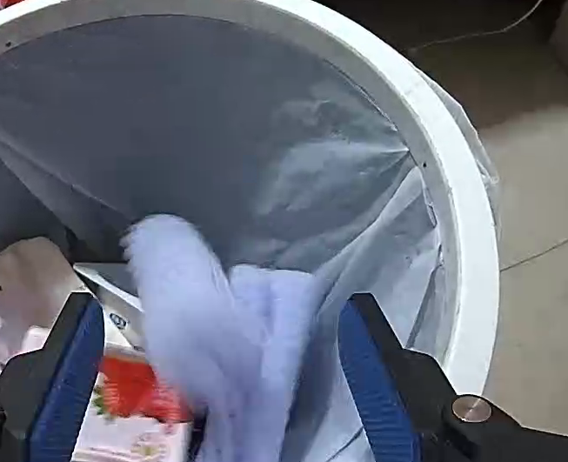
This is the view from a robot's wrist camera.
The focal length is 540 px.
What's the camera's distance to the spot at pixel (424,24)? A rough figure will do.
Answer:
About 0.89 m from the camera.
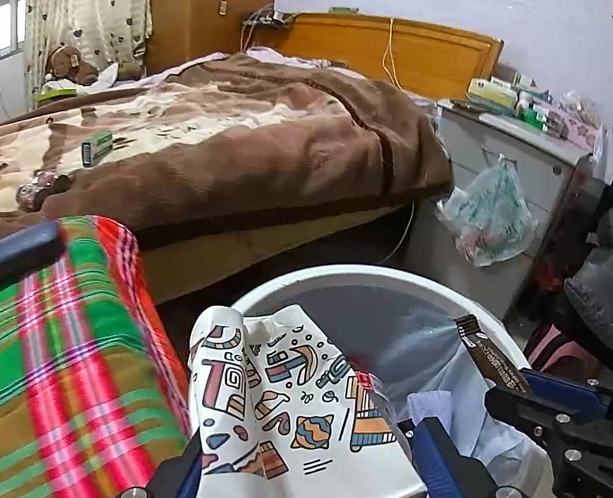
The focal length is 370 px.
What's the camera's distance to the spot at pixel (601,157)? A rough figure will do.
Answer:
About 0.77 m from the camera.
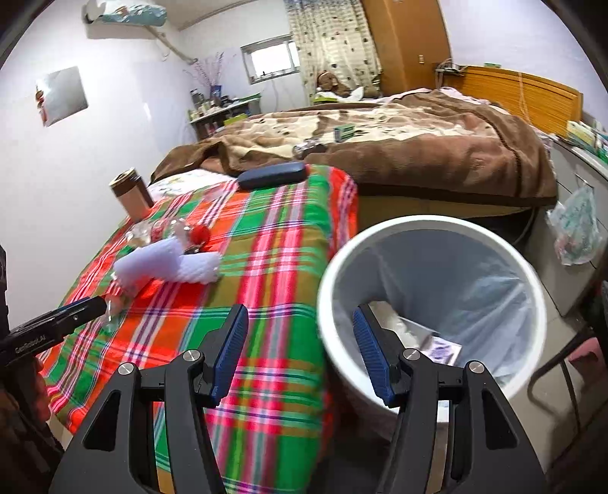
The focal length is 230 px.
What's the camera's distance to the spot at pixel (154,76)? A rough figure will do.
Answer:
About 1.42 m from the camera.
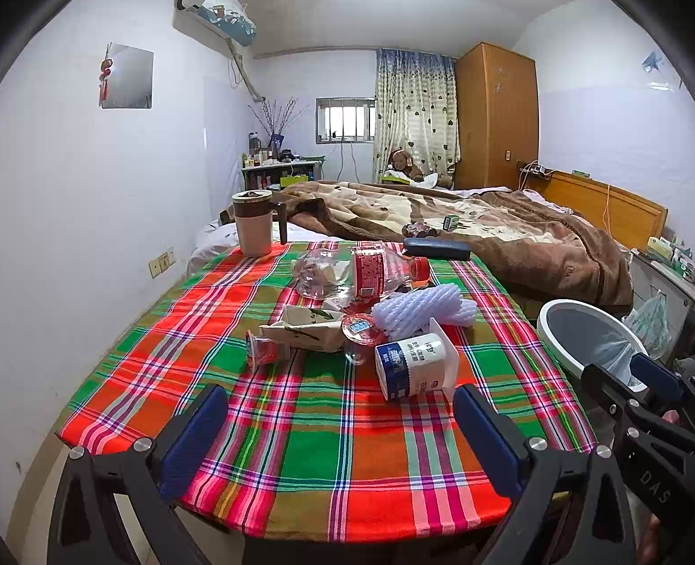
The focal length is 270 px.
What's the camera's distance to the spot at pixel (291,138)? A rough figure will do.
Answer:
About 2.57 m from the camera.
